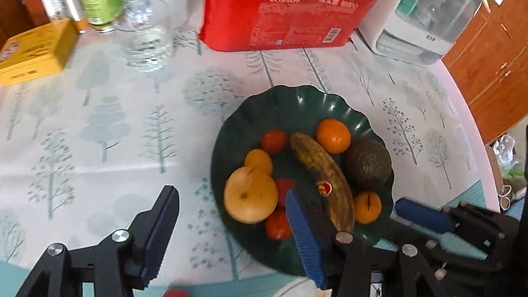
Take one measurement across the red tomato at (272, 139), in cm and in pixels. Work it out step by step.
Actual size ≈ 2.8 cm
Edges: (265, 132), (282, 149)
Size in pixels = sqrt((282 - 265)^2 + (149 - 132)^2) = 24 px
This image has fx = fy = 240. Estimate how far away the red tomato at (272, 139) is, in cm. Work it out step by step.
Depth = focal length * actual size / size in pixels = 240 * 2.8 / 24 = 28.0 cm
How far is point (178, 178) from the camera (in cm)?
26.5
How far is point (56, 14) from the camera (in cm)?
33.9
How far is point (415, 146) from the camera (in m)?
0.314
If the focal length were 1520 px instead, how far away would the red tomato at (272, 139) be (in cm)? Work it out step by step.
Depth = focal length * actual size / size in pixels = 1520 * 2.8 / 24 = 177.3 cm
